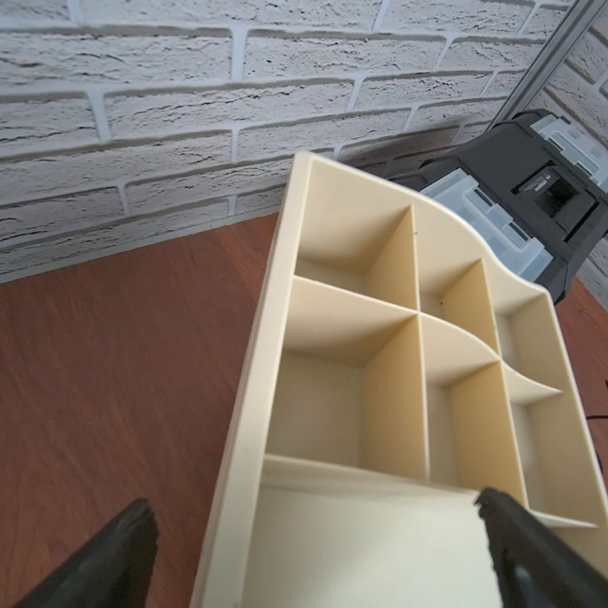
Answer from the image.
Aligning the claw with the open top tray at pixel (371, 327) in the gripper's frame takes 0.02 meters right and 0.01 meters up.
The approach-axis offset between the TCP and the open top tray at pixel (371, 327) is 0.08 meters.
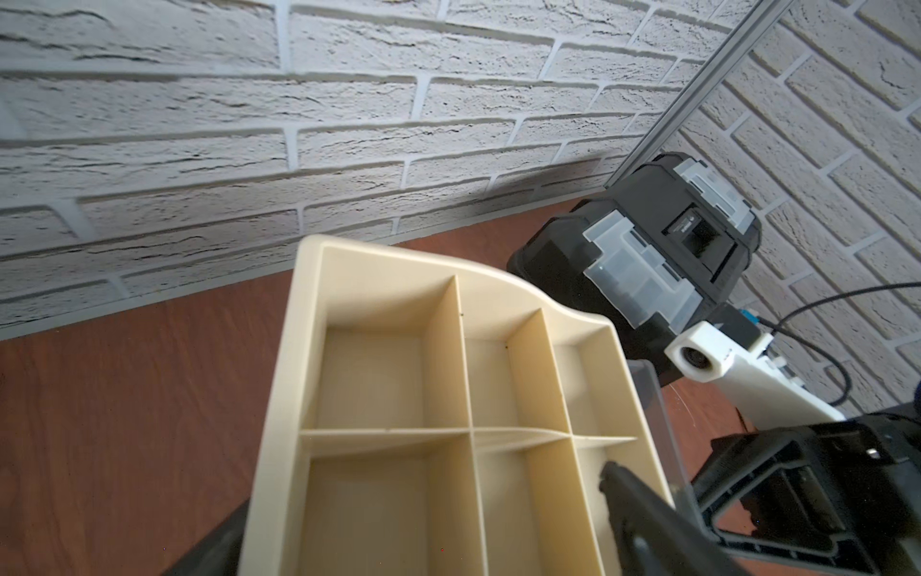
The approach-axis offset between the TCP and the black toolbox at pixel (647, 249) is 0.28 meters.
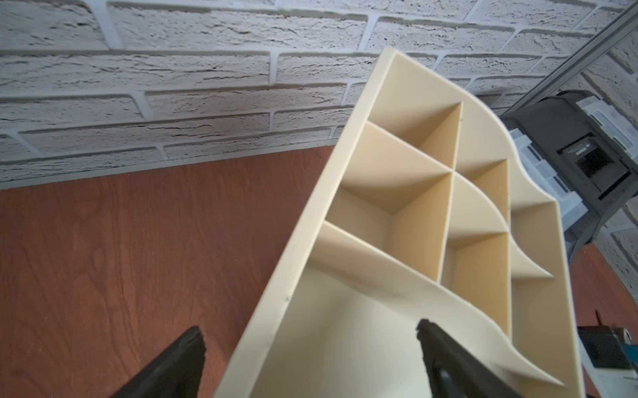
The approach-axis offset between the TCP and the beige organizer at pixel (396, 165) is 0.07 meters.
